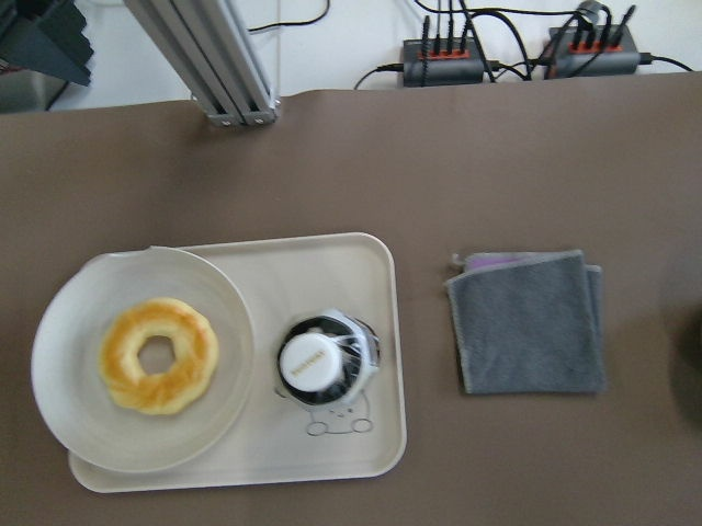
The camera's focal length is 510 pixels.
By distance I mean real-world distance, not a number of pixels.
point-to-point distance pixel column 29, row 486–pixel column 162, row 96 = 45.8 centimetres
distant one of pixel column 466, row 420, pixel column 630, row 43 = pixel column 630, row 43
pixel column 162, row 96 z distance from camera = 64.3 centimetres
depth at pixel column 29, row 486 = 47.8 centimetres
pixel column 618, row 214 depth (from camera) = 48.2 centimetres
